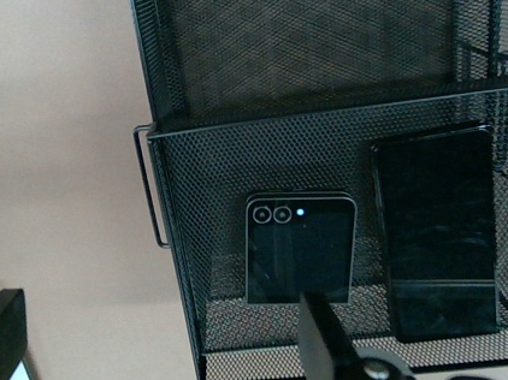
**Question:** Sweeping your eyes across the image from right to left, which do you reach first, the long black slab phone located at [436, 233] or the small black flip phone located at [296, 248]?
**Answer:** The long black slab phone

**Question:** If the image centre were the origin and the x-axis pointed right, would the long black slab phone located at [436, 233]'s x value be positive or negative?
**Answer:** Positive

